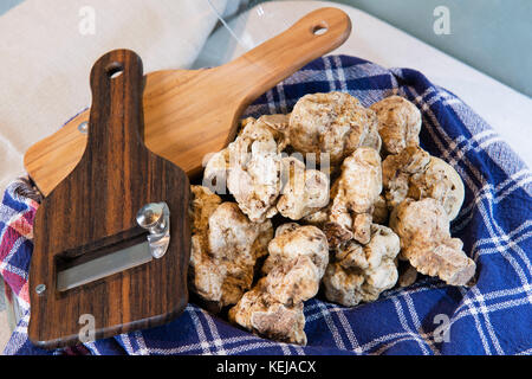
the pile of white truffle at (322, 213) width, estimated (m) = 0.200
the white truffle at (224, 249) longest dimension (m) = 0.080
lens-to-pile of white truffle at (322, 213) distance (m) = 0.599
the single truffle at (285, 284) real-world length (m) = 0.082
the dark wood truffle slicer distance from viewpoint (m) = 0.600
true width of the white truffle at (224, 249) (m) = 0.054
